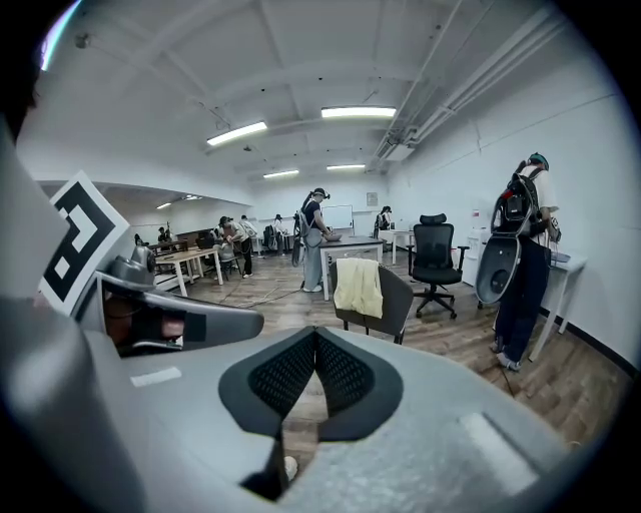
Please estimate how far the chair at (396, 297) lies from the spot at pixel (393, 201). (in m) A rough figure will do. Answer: 5.4
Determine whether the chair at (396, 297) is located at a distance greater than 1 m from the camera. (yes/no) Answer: No
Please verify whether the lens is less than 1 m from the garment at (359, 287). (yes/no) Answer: Yes
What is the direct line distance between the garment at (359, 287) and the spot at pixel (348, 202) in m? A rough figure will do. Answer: 5.4
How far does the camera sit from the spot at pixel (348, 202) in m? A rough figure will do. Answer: 5.5
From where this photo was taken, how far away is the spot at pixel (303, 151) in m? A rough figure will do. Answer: 4.2
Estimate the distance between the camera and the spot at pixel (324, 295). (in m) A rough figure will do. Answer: 2.1
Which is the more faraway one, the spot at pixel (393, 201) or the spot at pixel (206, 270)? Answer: spot at pixel (393, 201)
